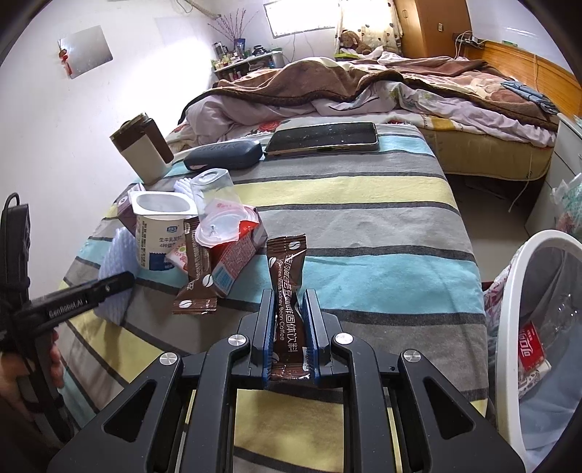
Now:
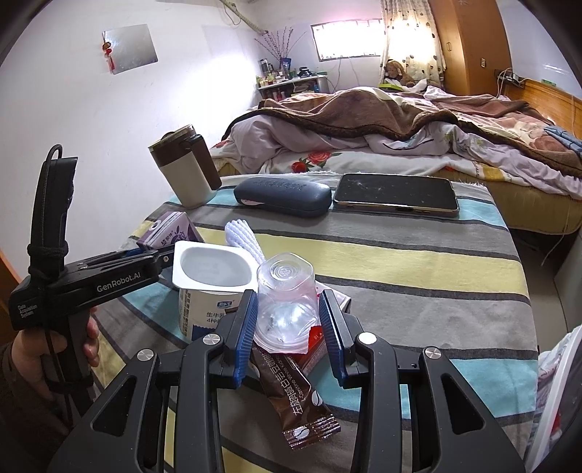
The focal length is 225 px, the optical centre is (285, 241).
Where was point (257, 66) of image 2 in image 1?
[211, 49]
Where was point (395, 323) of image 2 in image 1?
[306, 231]
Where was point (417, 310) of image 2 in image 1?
[328, 220]
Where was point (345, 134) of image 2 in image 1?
[292, 102]
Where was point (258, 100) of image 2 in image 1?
[213, 83]
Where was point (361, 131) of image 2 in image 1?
[307, 98]
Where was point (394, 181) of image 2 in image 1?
[319, 129]
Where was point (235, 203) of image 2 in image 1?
[186, 171]
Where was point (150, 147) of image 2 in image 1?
[111, 137]
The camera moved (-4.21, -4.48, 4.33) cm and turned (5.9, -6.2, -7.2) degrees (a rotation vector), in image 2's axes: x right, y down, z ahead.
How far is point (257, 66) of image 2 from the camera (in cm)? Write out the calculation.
Same point in image 1: (211, 49)
Lens distortion: too large to triangulate
Depth ≈ 200.3 cm
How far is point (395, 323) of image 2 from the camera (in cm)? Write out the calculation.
Same point in image 1: (306, 231)
Lens distortion: too large to triangulate
Depth ≈ 14.1 cm
